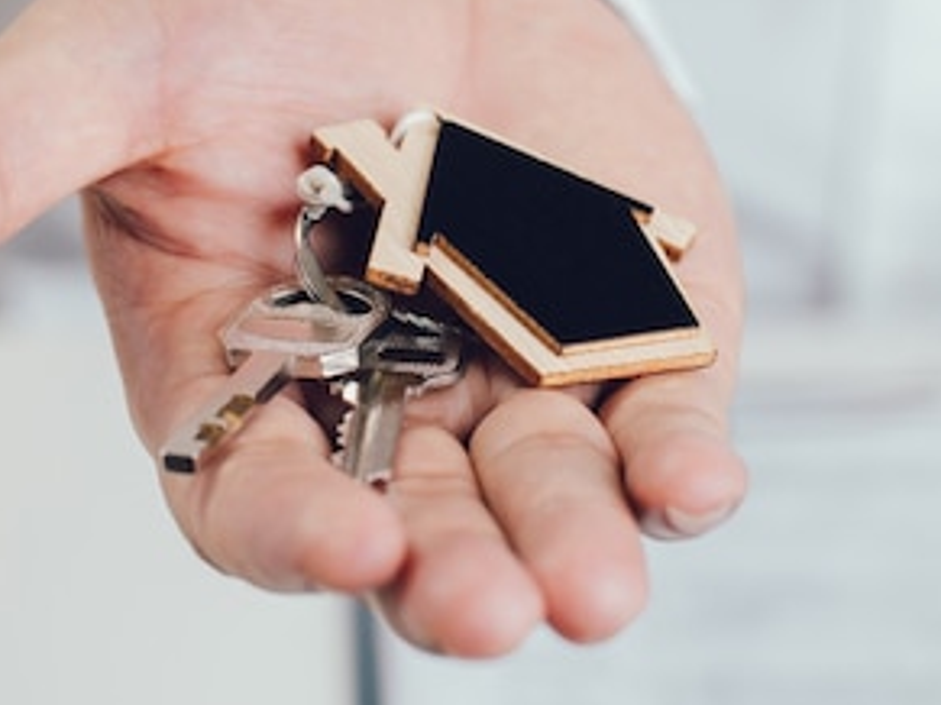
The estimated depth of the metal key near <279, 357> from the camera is 363 mm.
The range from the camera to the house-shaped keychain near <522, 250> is 397 mm.
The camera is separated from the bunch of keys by 365 mm.
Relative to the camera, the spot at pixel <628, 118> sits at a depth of 420 mm.
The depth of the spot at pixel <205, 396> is 360 mm.
